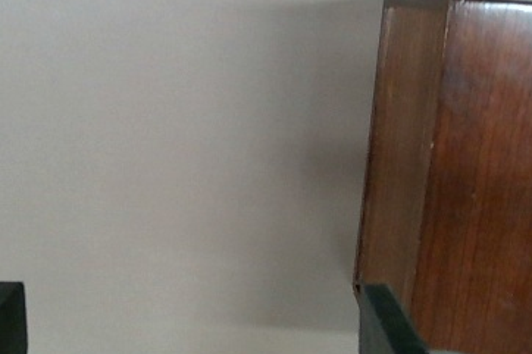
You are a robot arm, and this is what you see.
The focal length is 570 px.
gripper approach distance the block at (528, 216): 27.5 centimeters
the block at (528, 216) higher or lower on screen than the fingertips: higher
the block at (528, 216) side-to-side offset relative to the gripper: right 24.5 centimeters
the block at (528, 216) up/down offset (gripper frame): down 5.4 centimeters
